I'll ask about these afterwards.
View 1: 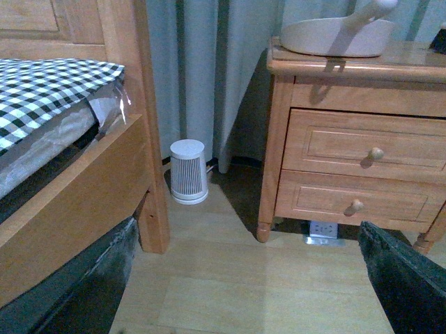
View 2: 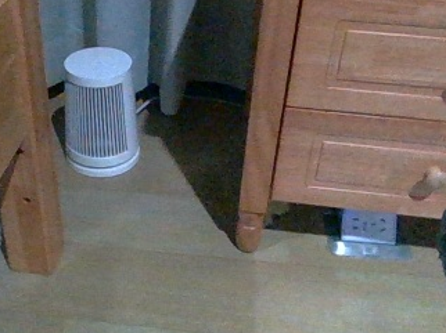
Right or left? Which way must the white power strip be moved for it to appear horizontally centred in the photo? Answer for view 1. Left
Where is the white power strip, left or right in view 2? Right
